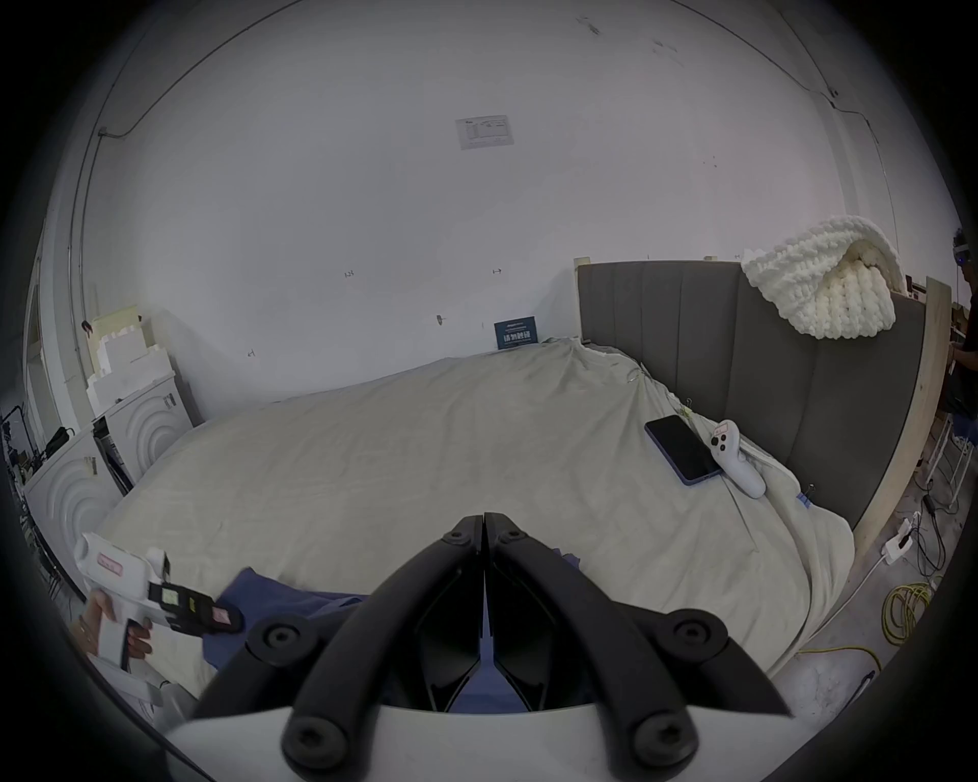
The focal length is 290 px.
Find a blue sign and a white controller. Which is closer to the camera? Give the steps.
Blue sign: at (511, 332), depth ≈ 122.1 cm
White controller: at (725, 444), depth ≈ 33.7 cm
Comparison: 33.7 < 122.1
Answer: white controller
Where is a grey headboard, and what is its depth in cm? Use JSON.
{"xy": [694, 324], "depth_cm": 46.3}
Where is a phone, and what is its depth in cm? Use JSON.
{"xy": [677, 441], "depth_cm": 43.1}
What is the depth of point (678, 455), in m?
0.40
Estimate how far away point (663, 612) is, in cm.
20.8
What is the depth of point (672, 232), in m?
1.10
